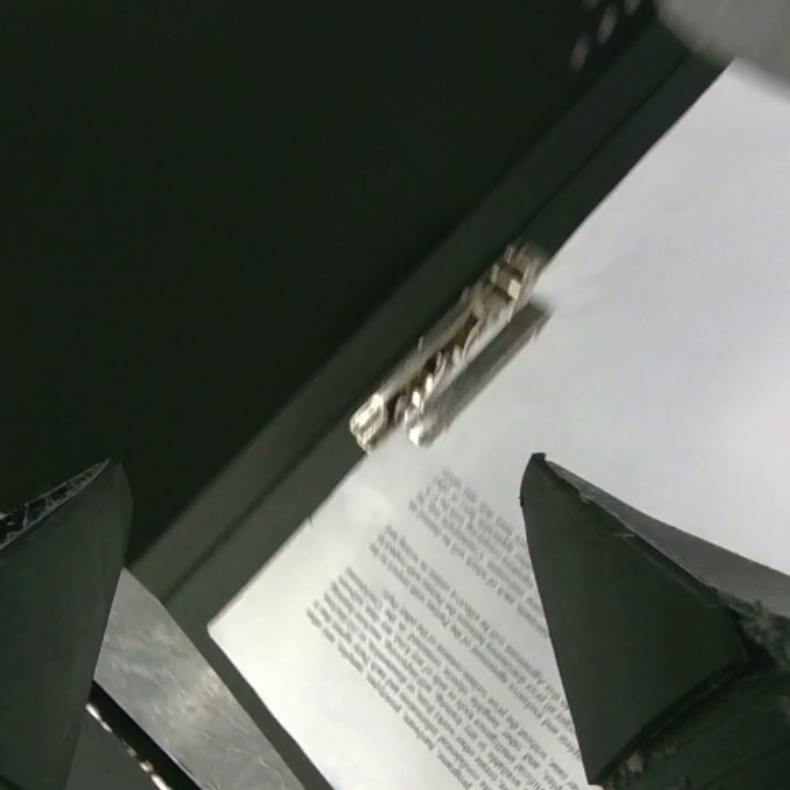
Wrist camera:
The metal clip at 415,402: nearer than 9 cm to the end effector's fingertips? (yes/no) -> no
